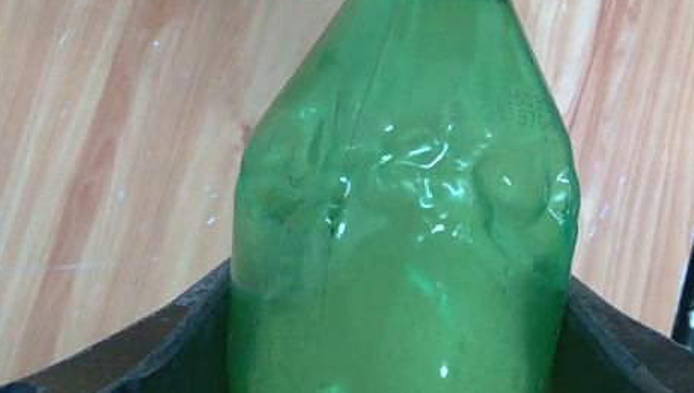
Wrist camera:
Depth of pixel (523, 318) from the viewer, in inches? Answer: About 4 in
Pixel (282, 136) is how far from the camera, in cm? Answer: About 10 cm
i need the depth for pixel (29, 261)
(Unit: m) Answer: About 0.29 m
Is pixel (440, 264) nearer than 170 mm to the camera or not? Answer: Yep
